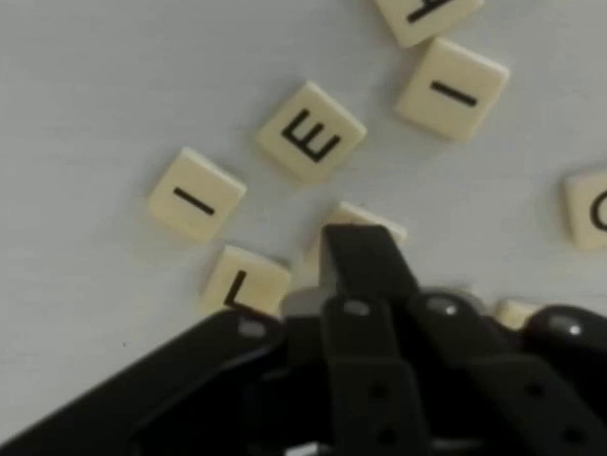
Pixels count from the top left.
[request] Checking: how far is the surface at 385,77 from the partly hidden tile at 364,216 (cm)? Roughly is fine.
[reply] I'd say 3 cm.
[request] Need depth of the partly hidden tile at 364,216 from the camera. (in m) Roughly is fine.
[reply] That's 0.18 m.
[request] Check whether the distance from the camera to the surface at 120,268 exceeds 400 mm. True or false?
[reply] false
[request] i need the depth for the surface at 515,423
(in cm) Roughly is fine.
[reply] It's about 10 cm away.
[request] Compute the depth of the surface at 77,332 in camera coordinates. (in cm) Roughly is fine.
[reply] I'd estimate 20 cm.
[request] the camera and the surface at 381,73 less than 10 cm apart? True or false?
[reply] false
